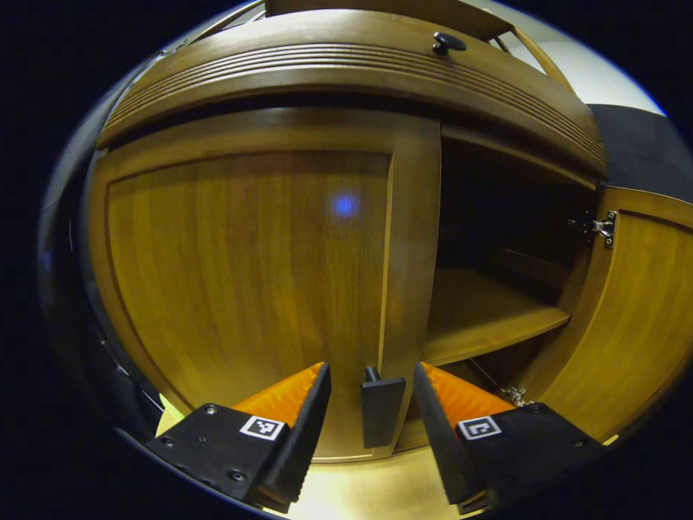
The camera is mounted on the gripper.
range to the surface at <500, 409>	6.3 centimetres
lens-to-surface at <416, 176> distance	12.4 centimetres
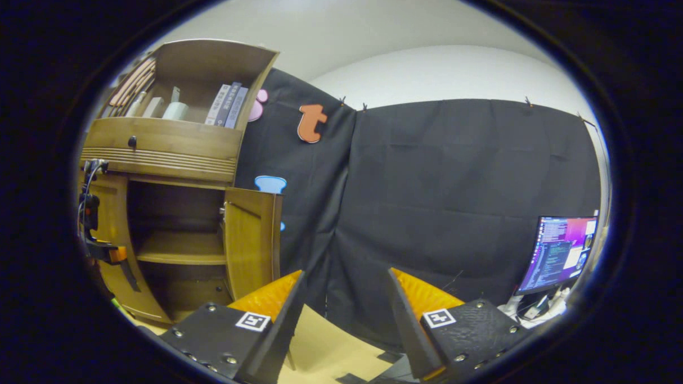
range to the surface at <265, 121>	89.4 centimetres
lens-to-surface at <443, 312> distance	5.9 centimetres
